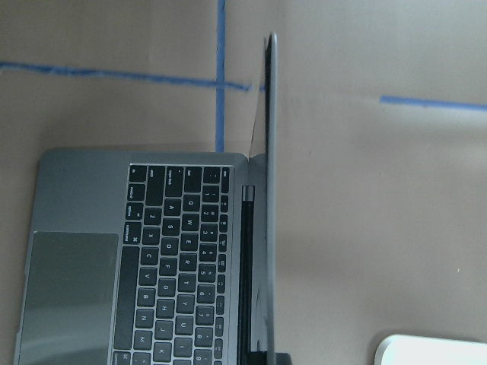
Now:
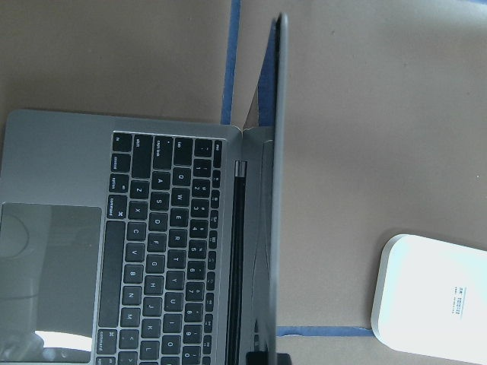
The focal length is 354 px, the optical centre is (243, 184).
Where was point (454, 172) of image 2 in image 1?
[435, 269]
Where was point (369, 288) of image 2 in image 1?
out of view
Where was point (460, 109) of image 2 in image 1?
[435, 207]
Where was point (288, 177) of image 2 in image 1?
[282, 294]
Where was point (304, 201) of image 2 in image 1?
[298, 315]
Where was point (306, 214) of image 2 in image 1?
[301, 328]
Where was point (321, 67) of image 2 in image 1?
[303, 185]
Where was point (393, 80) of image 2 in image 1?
[370, 190]
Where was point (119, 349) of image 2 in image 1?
out of view
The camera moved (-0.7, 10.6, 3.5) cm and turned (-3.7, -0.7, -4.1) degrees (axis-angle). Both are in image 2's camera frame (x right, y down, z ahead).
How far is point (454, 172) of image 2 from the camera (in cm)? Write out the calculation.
Match in image 1: (435, 269)
Lens distortion: small
With the camera's turn undone = (435, 269) rotated by (3.7, 0.7, 4.1) degrees = (432, 259)
Shift in y = 259 - 172 = 87 px
Pixels from centre = 259 - 184 = 75 px
Depth = (focal length * move down - pixels from centre * move ahead) / shift = (354 * 10.6 - 75 * 3.5) / 87 = (3752.4 - 262.5) / 87 = 3489.9 / 87 = 40.1 cm
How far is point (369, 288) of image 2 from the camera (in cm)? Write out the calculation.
Match in image 1: out of view, so can't triangulate
Depth ≈ 37.4 cm
